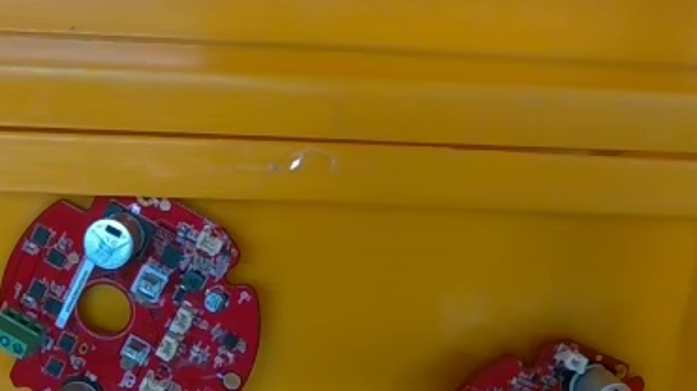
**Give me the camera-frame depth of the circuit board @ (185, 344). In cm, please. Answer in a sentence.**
From where the picture was taken, the circuit board @ (185, 344) is about 25.4 centimetres away.

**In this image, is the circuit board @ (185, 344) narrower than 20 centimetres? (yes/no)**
yes

